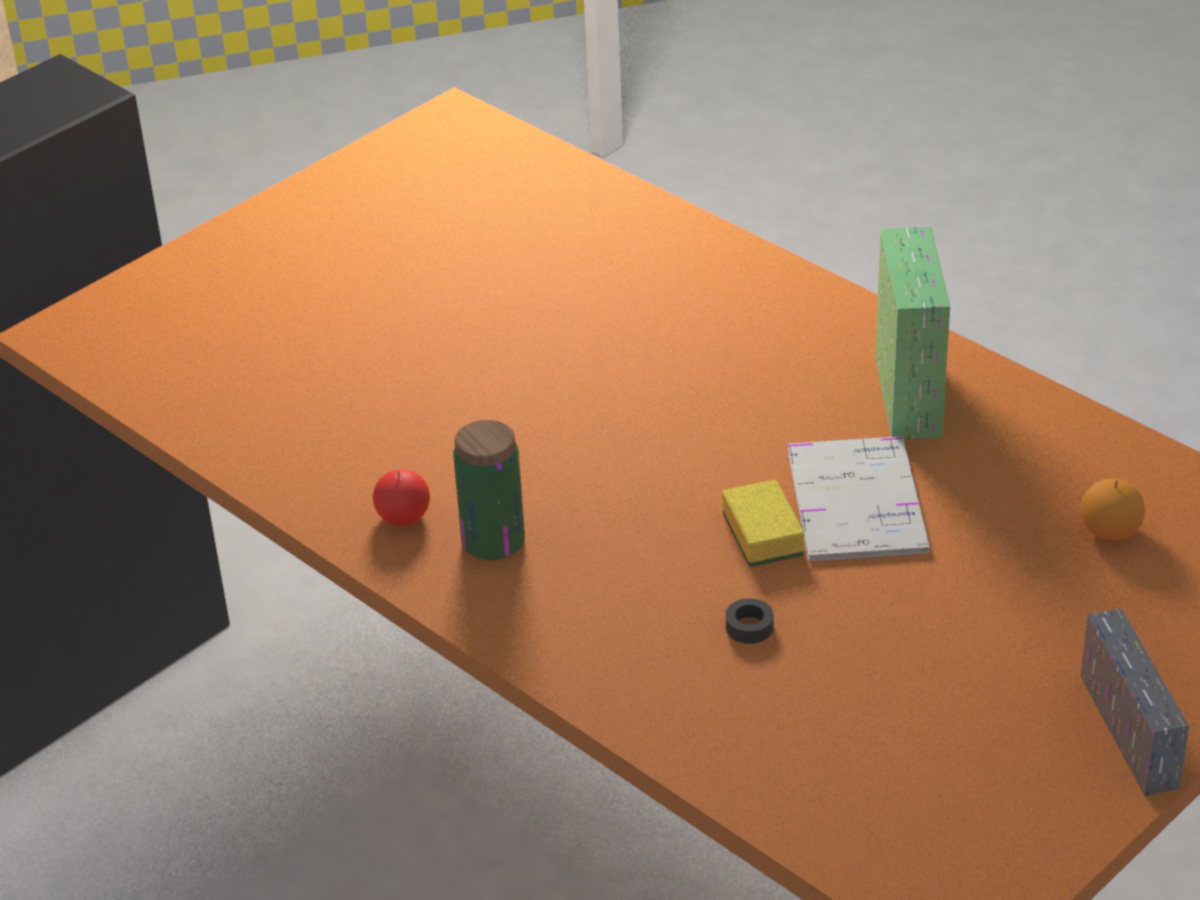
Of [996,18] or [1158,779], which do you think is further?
[996,18]

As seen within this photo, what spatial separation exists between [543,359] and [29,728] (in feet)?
3.831

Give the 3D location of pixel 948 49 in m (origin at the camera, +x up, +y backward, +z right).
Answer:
(0.861, -5.354, 0.749)

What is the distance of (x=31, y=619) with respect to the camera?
3.679 m

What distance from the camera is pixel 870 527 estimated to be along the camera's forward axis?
282.1 cm

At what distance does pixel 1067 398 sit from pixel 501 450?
731 millimetres

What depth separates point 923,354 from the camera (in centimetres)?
287.7

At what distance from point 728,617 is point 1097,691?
40.0 cm

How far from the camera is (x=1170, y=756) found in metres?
2.471

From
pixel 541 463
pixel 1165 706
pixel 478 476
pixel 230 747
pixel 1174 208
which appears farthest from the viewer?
pixel 1174 208

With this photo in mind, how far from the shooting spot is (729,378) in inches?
120.54

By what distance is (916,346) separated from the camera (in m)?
2.870

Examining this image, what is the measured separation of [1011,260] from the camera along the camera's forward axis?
15.530 ft

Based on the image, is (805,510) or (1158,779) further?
(805,510)

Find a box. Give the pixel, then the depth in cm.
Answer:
(1134, 702), 248.3 cm

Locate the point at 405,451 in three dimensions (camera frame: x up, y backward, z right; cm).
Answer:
(-0.2, -297.4, -23.2)

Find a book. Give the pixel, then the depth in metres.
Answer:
(857, 499), 2.860 metres

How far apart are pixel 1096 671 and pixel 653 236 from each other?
995mm

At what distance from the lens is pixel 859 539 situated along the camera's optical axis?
9.204ft
